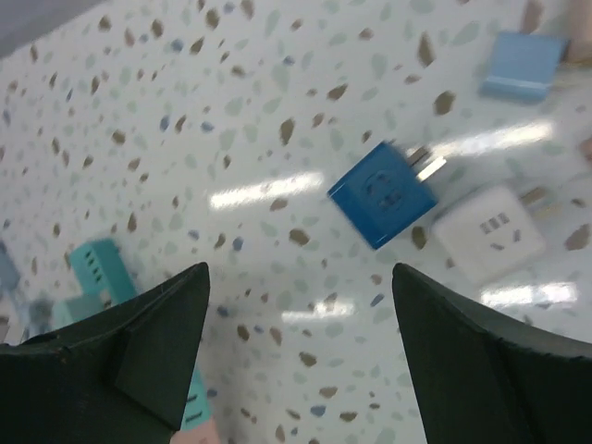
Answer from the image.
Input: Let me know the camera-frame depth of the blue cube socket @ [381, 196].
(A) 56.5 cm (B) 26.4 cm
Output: (B)
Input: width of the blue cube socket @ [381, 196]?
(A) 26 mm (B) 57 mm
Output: (B)
